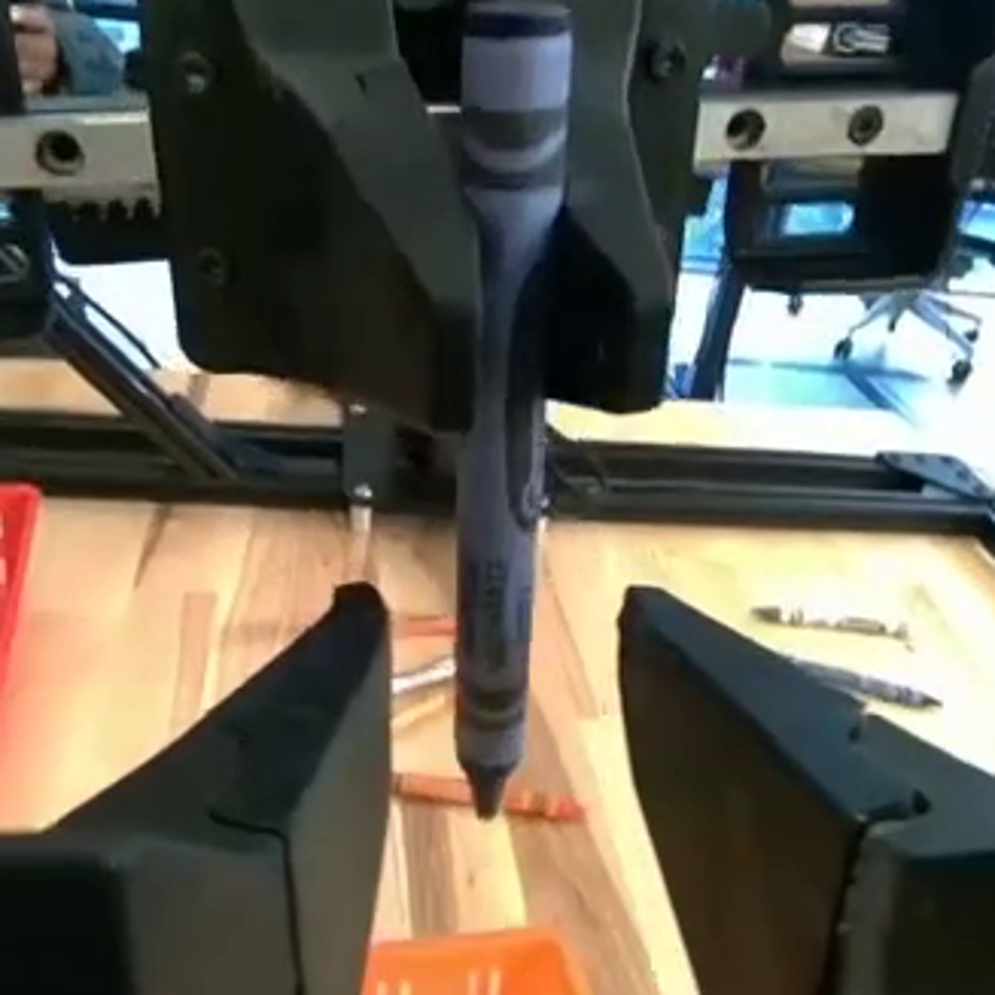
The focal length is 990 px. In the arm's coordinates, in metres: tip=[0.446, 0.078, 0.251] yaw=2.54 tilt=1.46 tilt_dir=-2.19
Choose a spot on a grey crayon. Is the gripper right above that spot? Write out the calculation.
Grey crayon: pixel (512, 31)
Going straight down, the gripper lands at: (523, 628)
Error right in the image ≈ -0.010 m
Error up in the image ≈ 0.005 m
Image right, in the arm's axes = (cos(yaw), sin(yaw)) = (cos(2.54), sin(2.54)) = (-0.824, 0.566)
Image up, in the arm's axes = (-sin(yaw), cos(yaw)) = (-0.566, -0.824)
Move = error right * image right + error up * image up = -0.010 * (-0.824, 0.566) + 0.005 * (-0.566, -0.824) = (0.005, -0.010) m
New position = tip + move = (0.446, 0.078) + (0.005, -0.010) = (0.451, 0.068) m
Length of the move = sqrt(0.005^2 + (-0.010)^2) = 0.011 m
Lined up (within 0.02 m)? 0.011 < 0.02, so yes
